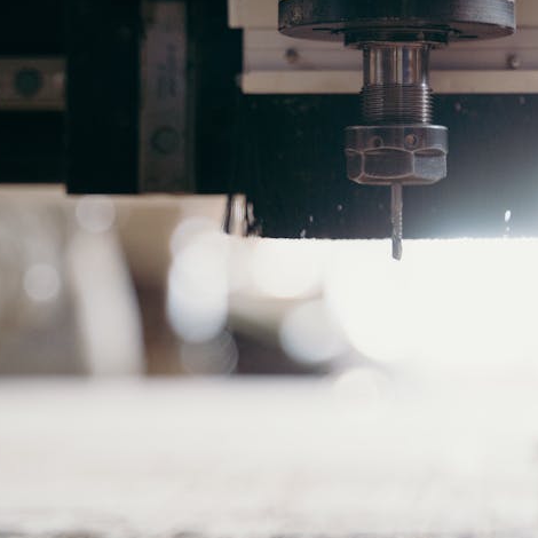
Could you tell me the width of the threaded shaft at (396,85)? Reply in plain English. -> 19mm wide.
